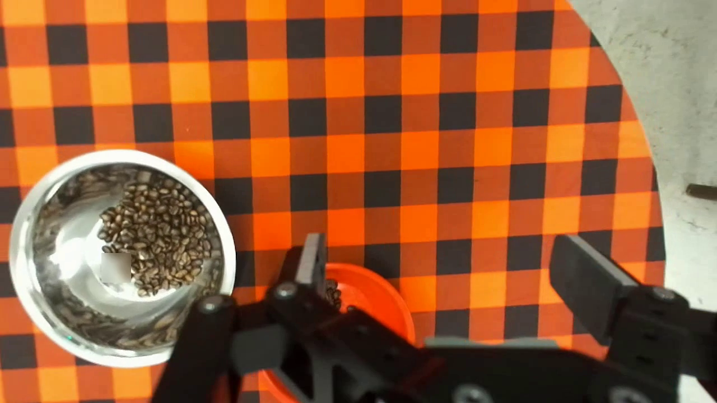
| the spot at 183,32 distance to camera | 427 millimetres |
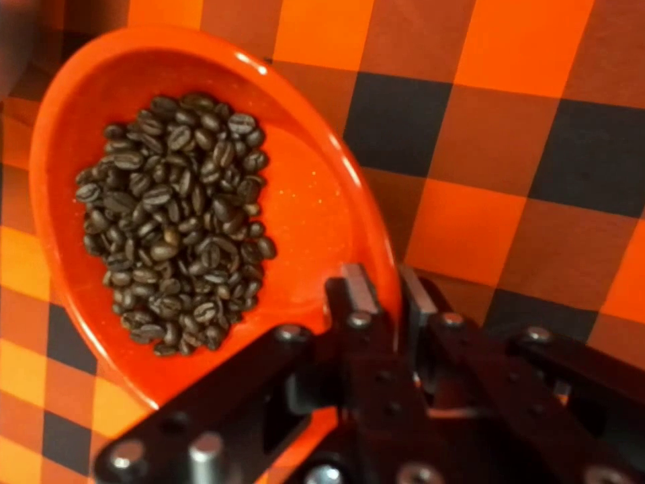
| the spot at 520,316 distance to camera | 227 millimetres |
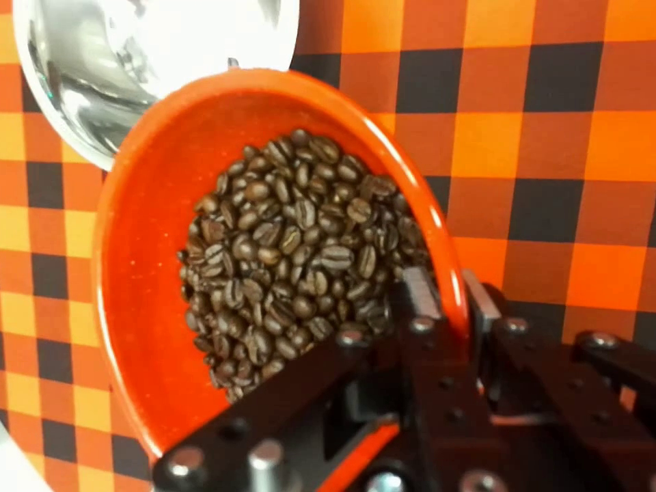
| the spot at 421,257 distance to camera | 177 millimetres |
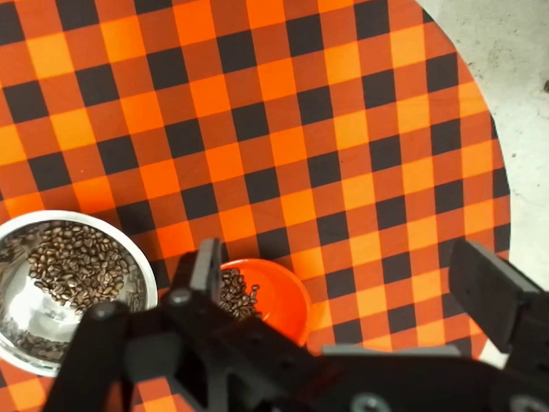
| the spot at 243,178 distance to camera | 520 millimetres |
